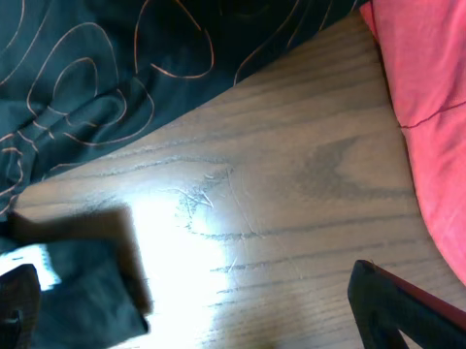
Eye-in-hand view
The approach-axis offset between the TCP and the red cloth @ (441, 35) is 112 mm.
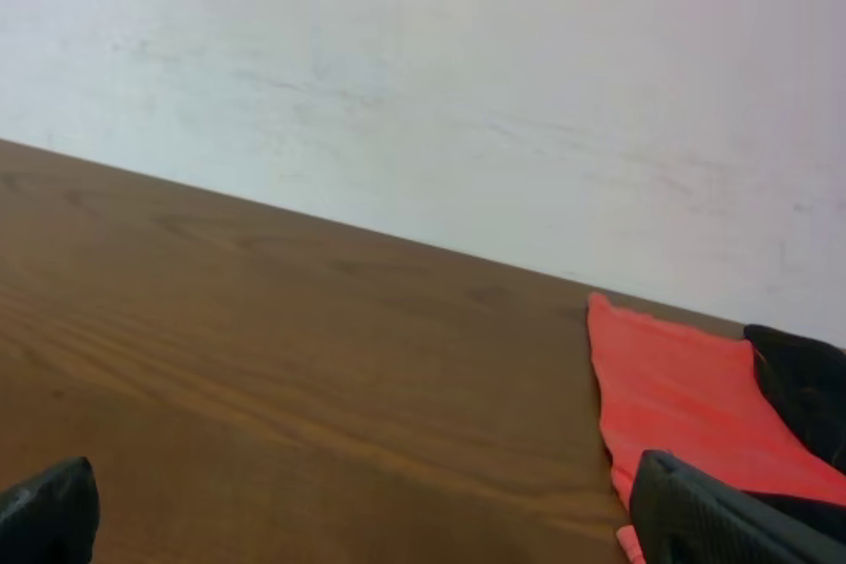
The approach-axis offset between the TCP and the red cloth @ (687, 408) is 267 mm.
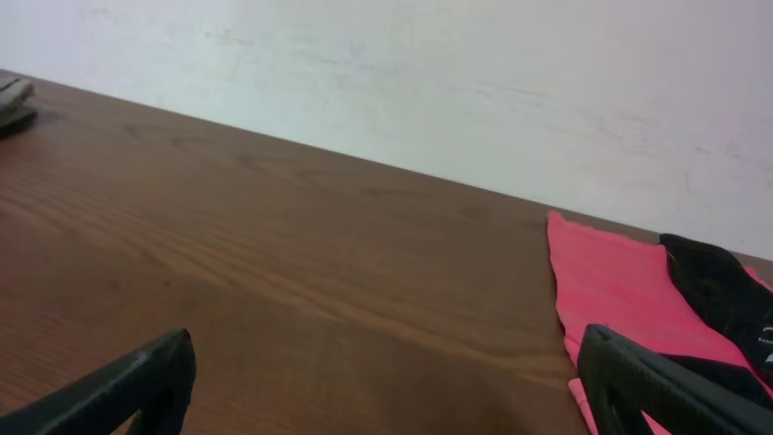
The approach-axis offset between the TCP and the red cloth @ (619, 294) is 267 mm.
